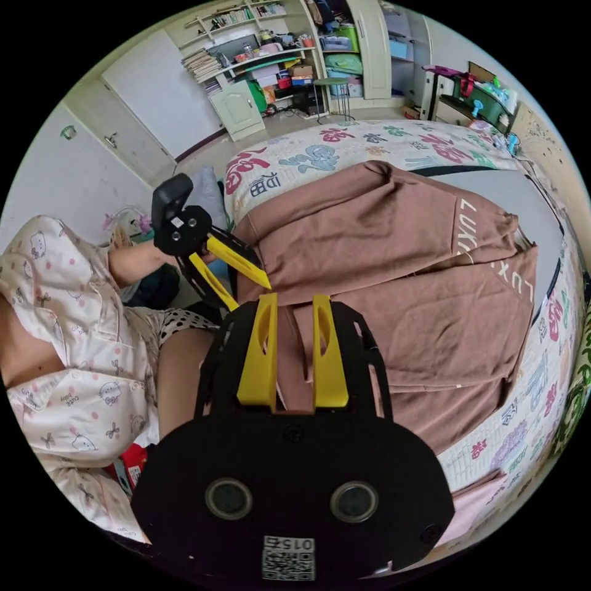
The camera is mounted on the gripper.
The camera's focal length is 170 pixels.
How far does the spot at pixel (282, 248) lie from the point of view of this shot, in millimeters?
roughly 336 mm
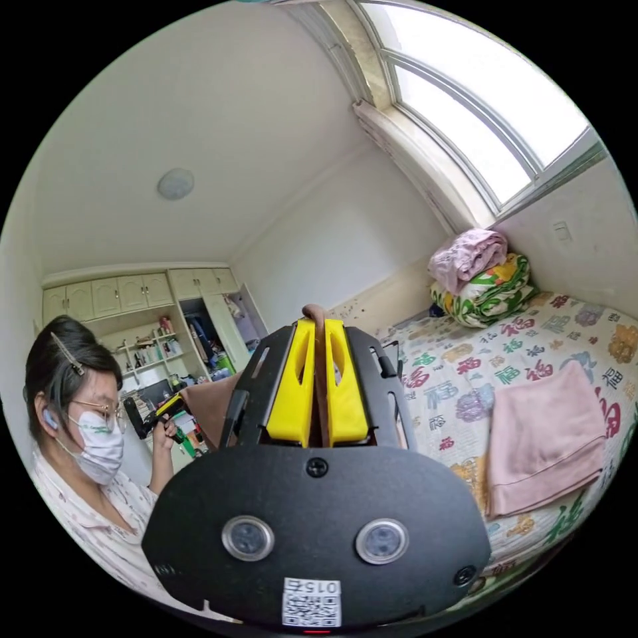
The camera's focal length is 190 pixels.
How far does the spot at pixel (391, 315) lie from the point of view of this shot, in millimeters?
roughly 2342 mm
